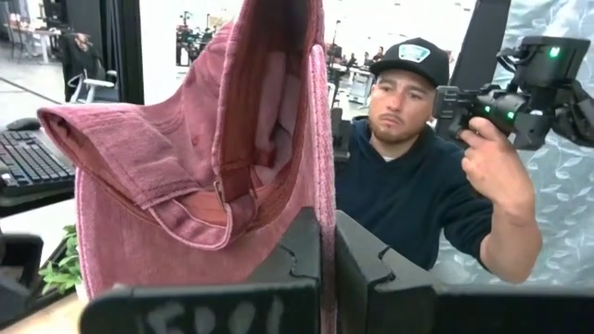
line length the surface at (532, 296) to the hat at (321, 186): 6.1 cm
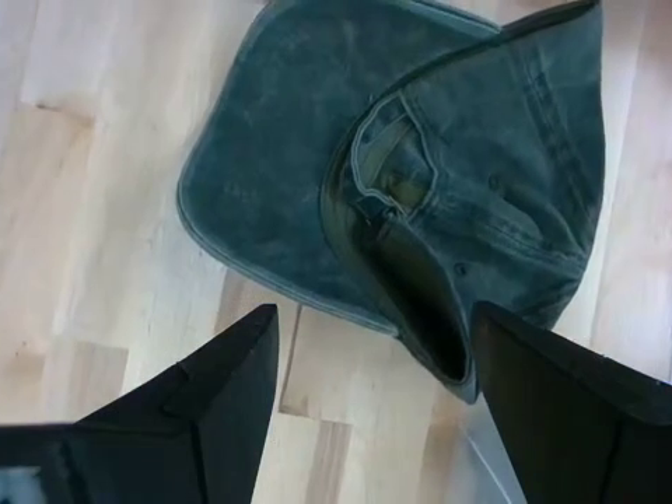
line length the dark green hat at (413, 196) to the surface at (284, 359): 11.8 cm
